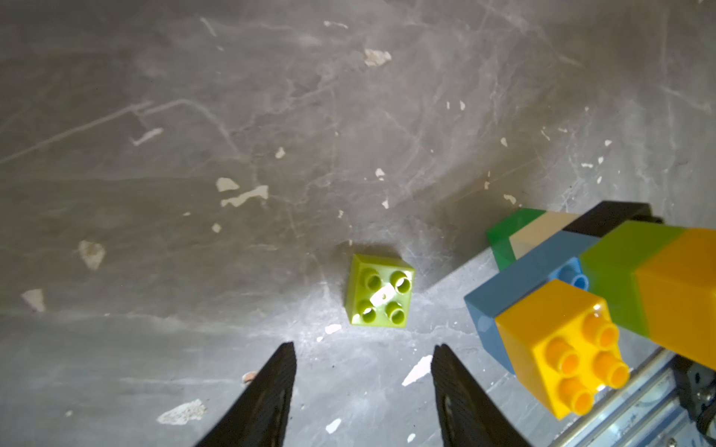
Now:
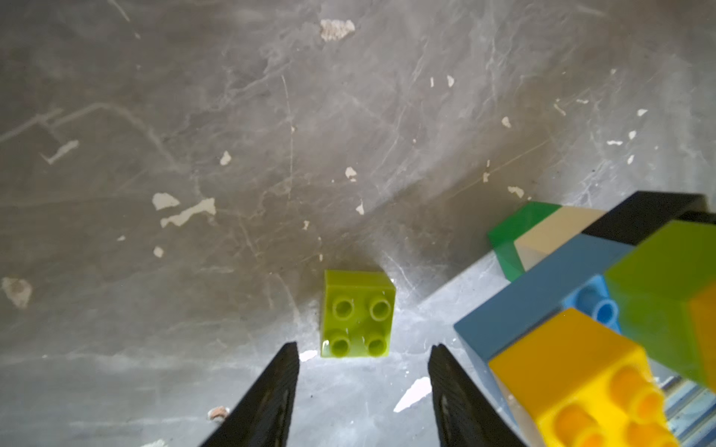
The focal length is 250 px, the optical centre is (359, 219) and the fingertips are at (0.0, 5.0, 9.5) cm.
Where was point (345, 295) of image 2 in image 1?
[375, 271]
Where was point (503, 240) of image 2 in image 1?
[499, 238]
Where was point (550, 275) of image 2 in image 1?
[539, 258]
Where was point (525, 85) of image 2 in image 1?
[519, 114]
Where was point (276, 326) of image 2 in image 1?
[309, 301]
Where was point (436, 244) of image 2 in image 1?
[444, 238]
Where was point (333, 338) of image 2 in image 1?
[363, 308]
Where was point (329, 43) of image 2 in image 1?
[370, 68]
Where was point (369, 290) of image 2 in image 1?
[394, 269]
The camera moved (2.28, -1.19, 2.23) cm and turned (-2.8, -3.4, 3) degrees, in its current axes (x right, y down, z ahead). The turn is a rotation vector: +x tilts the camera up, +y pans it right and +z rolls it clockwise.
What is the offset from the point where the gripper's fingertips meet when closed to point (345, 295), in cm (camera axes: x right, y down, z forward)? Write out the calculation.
Same point in image 1: (375, 271)
Lens distortion: small
With the camera's turn undone = (375, 271) rotated by (2.8, 3.4, -3) degrees = (392, 257)
Disparity in x = 392 - 345 = 47 px
Pixels from centre = 392 - 359 = 33 px
Depth = (focal length · move right - pixels from centre · move ahead) / disparity = (250 · 2.28 - 33 · 2.23) / 47 = (570 - 73.59) / 47 = 496.41 / 47 = 10.6 cm
Right of the camera ≈ -0.6 cm
Down from the camera ≈ 3.0 cm
From the fingertips = (right, down, depth) - fingertips = (-0.6, 3.0, 10.6) - (0.0, 5.0, 9.5) = (-0.6, -2.0, 1.1) cm
Would the fingertips close on that exact spot? no
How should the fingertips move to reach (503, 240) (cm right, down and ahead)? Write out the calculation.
Same point in image 1: (499, 238)
Lens distortion: small
With the camera's turn undone = (499, 238) rotated by (2.8, 3.4, -3) degrees = (519, 218)
Disparity in y = 218 - 240 = -22 px
Pixels from centre = 218 - 219 = -1 px
Depth = (focal length · move down - pixels from centre · move ahead) / disparity = (250 · (-1.19) - (-1) · 2.23) / (-22) = (-297.5 - (-2.23)) / (-22) = -295.27 / (-22) = 13.4 cm
Right of the camera = (x - centre x) · depth / focal length = (503 - 359) · 13.4 / 250 = 7.7 cm
Down from the camera = (y - centre y) · depth / focal length = (240 - 219) · 13.4 / 250 = 1.1 cm
From the fingertips = (right, down, depth) - fingertips = (7.7, 1.1, 13.4) - (0.0, 5.0, 9.5) = (7.7, -3.9, 3.9) cm
Would the fingertips close on that exact spot? no
